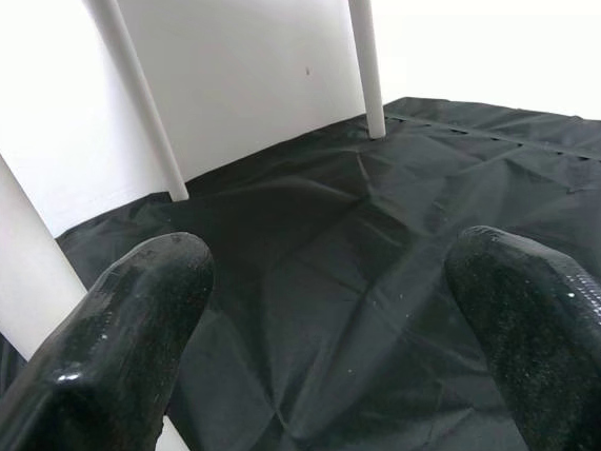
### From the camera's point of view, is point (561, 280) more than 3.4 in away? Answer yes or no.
No.

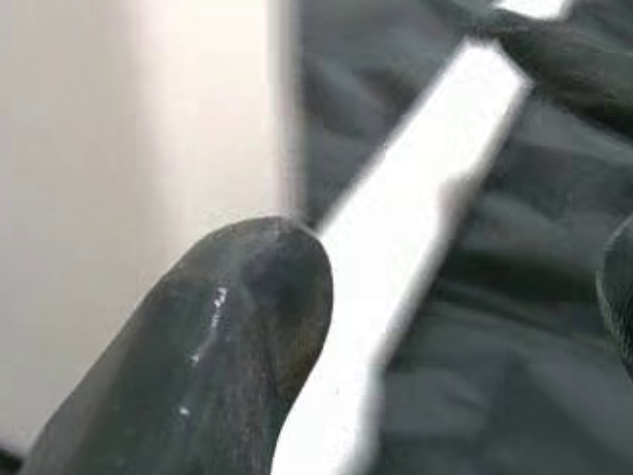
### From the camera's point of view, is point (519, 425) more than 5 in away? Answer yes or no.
Yes.

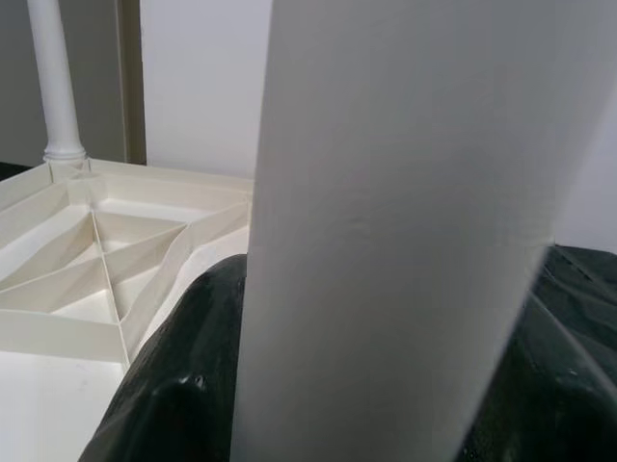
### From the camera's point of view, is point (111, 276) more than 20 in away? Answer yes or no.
No.

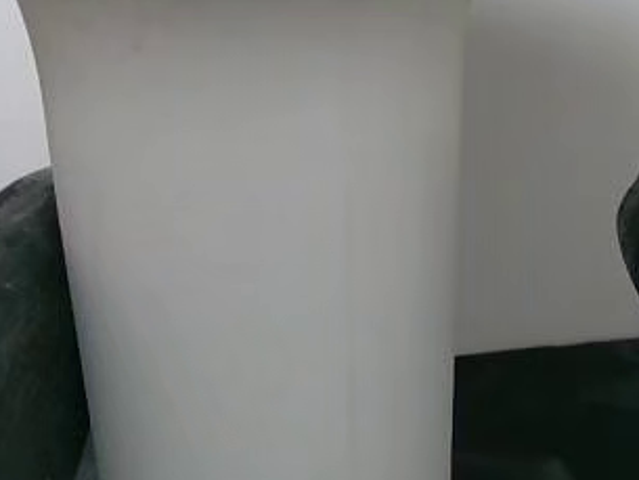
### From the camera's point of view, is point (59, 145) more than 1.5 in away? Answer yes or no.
Yes.

